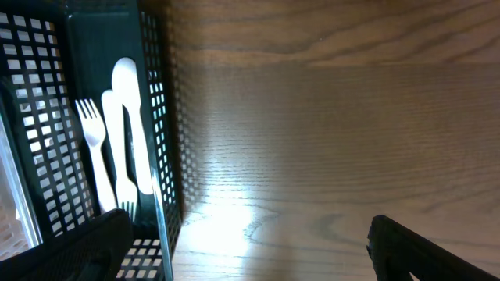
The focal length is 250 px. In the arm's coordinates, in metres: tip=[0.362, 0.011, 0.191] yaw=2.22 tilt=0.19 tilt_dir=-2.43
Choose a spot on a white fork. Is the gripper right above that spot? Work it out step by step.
White fork: at (92, 124)
Where the gripper would land: (251, 128)
Error right in the image ≈ -0.181 m
Error up in the image ≈ 0.005 m
Image right, in the arm's axes = (cos(yaw), sin(yaw)) = (cos(2.22), sin(2.22)) = (-0.605, 0.797)
Image up, in the arm's axes = (-sin(yaw), cos(yaw)) = (-0.797, -0.605)
Move = error right × image right + error up × image up = -0.181 × (-0.605, 0.797) + 0.005 × (-0.797, -0.605) = (0.106, -0.147) m
New position = tip + move = (0.362, 0.011) + (0.106, -0.147) = (0.468, -0.136) m
Distance to move = √(0.106² + (-0.147)²) = 0.181 m
Lined up (within 0.02 m)? 0.181 ≥ 0.02, so no
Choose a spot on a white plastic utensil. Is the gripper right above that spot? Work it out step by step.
White plastic utensil: at (123, 78)
Where the gripper would land: (251, 128)
Error right in the image ≈ -0.137 m
Error up in the image ≈ 0.056 m
Image right, in the arm's axes = (cos(yaw), sin(yaw)) = (cos(2.22), sin(2.22)) = (-0.605, 0.797)
Image up, in the arm's axes = (-sin(yaw), cos(yaw)) = (-0.797, -0.605)
Move = error right × image right + error up × image up = -0.137 × (-0.605, 0.797) + 0.056 × (-0.797, -0.605) = (0.038, -0.143) m
New position = tip + move = (0.362, 0.011) + (0.038, -0.143) = (0.400, -0.132) m
Distance to move = √(0.038² + (-0.143)²) = 0.148 m
Lined up (within 0.02 m)? 0.148 ≥ 0.02, so no
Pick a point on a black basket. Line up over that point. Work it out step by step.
Black basket: at (66, 38)
Where the gripper would land: (251, 128)
Error right in the image ≈ -0.195 m
Error up in the image ≈ 0.097 m
Image right, in the arm's axes = (cos(yaw), sin(yaw)) = (cos(2.22), sin(2.22)) = (-0.605, 0.797)
Image up, in the arm's axes = (-sin(yaw), cos(yaw)) = (-0.797, -0.605)
Move = error right × image right + error up × image up = -0.195 × (-0.605, 0.797) + 0.097 × (-0.797, -0.605) = (0.041, -0.214) m
New position = tip + move = (0.362, 0.011) + (0.041, -0.214) = (0.403, -0.203) m
Distance to move = √(0.041² + (-0.214)²) = 0.218 m
Already lined up (within 0.02 m)? 0.218 ≥ 0.02, so no
